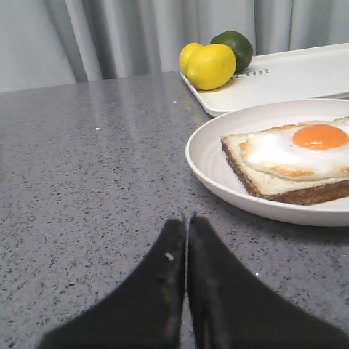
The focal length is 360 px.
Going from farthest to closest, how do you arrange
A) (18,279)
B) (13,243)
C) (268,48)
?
(268,48) → (13,243) → (18,279)

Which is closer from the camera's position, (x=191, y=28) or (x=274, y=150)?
(x=274, y=150)

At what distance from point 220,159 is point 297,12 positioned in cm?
49.2

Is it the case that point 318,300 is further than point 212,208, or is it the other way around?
point 212,208

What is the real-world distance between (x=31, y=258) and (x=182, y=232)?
0.165m

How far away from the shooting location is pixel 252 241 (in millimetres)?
222

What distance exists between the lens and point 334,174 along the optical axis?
23.9cm

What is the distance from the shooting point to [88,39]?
2.139 feet

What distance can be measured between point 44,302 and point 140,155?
7.13 inches

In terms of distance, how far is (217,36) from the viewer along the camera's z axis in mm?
581

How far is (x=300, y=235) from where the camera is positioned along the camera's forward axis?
0.221 meters

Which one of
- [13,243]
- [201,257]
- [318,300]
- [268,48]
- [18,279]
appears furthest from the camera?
[268,48]

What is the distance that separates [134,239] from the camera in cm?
23.9

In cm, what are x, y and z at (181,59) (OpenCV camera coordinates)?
(1.1, -18.4, 56.5)

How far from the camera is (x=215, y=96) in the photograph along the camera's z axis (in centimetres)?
49.4

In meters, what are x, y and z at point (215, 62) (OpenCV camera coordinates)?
(0.057, -0.157, 0.490)

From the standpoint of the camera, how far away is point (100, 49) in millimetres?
684

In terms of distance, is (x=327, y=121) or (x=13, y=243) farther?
(x=327, y=121)

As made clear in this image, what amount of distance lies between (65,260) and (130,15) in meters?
0.556

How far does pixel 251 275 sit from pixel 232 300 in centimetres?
1.3

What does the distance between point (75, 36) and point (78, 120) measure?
0.254m

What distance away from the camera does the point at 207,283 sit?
7.8 cm

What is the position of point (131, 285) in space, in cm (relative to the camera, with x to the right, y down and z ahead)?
(-0.9, 2.4, 7.8)
